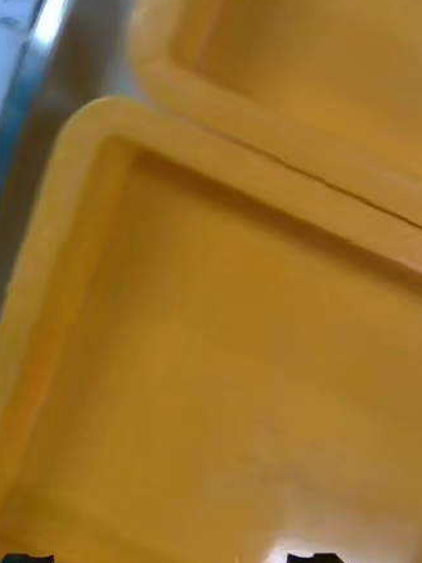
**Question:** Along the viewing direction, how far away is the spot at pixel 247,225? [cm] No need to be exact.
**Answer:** around 27 centimetres

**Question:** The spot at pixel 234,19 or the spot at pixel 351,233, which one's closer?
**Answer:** the spot at pixel 351,233

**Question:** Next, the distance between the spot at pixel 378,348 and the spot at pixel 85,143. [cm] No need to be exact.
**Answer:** around 19 centimetres

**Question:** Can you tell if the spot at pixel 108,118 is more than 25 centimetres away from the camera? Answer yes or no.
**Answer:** no

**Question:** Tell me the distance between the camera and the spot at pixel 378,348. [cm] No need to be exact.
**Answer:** around 29 centimetres

